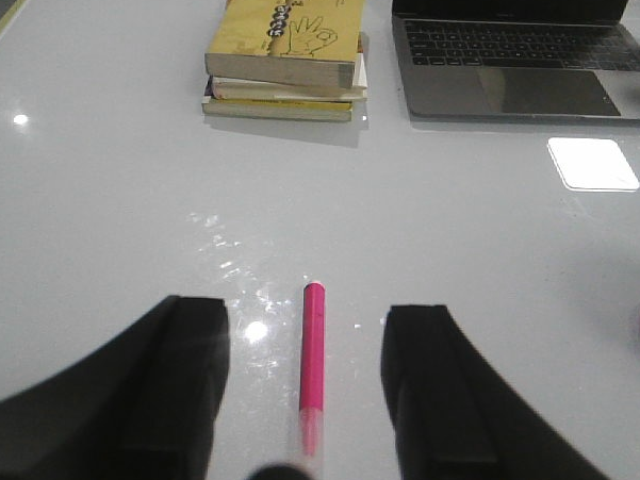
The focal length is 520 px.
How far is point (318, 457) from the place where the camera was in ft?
1.058

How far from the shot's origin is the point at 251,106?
52.5cm

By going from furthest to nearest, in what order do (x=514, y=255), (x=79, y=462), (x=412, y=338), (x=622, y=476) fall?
(x=514, y=255), (x=622, y=476), (x=412, y=338), (x=79, y=462)

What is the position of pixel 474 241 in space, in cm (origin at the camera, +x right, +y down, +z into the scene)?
(12.9, 0.1, 44.0)

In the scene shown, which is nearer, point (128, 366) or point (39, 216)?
point (128, 366)

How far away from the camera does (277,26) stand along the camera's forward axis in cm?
52.9

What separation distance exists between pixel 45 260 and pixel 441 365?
392 millimetres

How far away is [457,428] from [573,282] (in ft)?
1.256

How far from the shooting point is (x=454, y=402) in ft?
0.277

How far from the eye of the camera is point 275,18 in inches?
21.24

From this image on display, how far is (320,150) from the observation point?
507 millimetres

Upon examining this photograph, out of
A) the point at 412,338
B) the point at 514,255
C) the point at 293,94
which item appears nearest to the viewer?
the point at 412,338

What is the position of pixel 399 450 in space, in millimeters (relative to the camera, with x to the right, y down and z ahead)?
(14, 38, 97)

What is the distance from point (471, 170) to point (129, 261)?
31.6 cm

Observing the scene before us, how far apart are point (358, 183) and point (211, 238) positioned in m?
0.144

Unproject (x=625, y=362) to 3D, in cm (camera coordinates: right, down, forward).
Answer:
(21.3, 8.5, 37.5)

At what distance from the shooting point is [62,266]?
40.4cm

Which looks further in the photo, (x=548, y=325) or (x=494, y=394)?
(x=548, y=325)

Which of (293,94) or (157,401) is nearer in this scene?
(157,401)

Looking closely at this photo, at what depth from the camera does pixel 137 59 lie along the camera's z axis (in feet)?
1.950

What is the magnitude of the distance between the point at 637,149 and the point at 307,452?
44.2 centimetres

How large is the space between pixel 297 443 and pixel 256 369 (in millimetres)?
55

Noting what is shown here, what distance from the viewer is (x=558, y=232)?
45.1 cm
